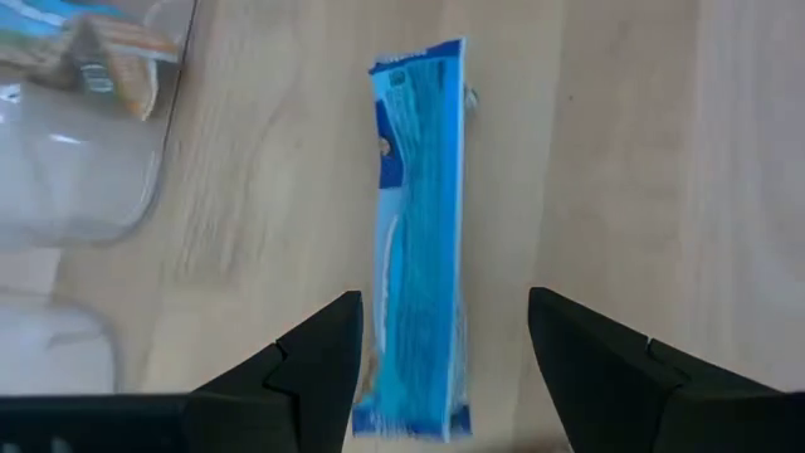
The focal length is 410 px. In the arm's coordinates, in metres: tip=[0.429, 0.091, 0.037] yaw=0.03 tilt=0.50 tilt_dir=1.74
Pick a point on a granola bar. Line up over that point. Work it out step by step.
Granola bar: pixel (421, 239)
Where the gripper would land: (443, 300)
Gap right in the picture ≈ -0.006 m
Gap up in the picture ≈ 0.019 m
Picture right, in the arm's axes = (cos(yaw), sin(yaw)) = (cos(0.03), sin(0.03)) = (1.000, 0.030)
Picture up, in the arm's axes = (-sin(yaw), cos(yaw)) = (-0.030, 1.000)
Move = gap right × picture right + gap up × picture up = -0.006 × (1.000, 0.030) + 0.019 × (-0.030, 1.000) = (-0.007, 0.019) m
Target = tip + move = (0.429, 0.091) + (-0.007, 0.019) = (0.422, 0.110) m
Distance to move = √((-0.007)² + 0.019²) = 0.02025 m
Lined up before moving (within 0.02 m)? 0.02025 ≥ 0.02, so no
